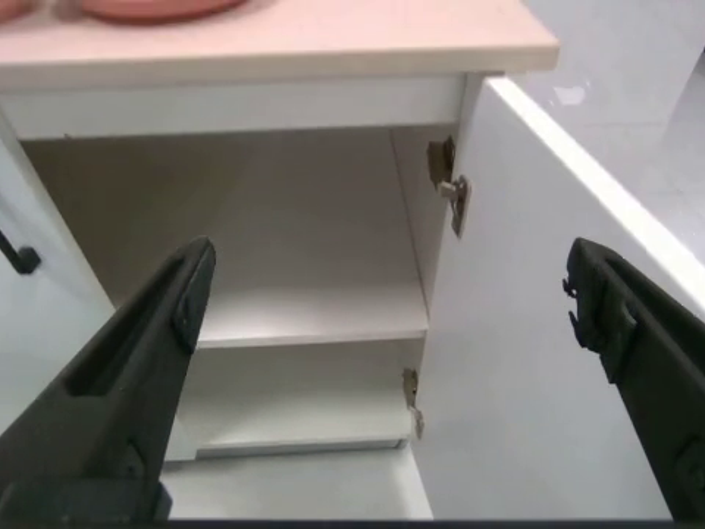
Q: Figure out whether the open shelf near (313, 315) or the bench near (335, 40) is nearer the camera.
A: bench
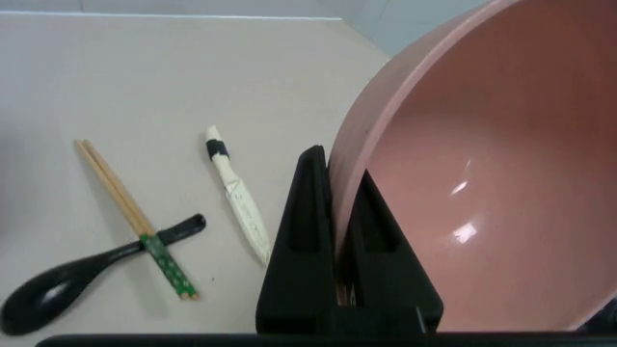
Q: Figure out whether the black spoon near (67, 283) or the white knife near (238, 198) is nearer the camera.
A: black spoon
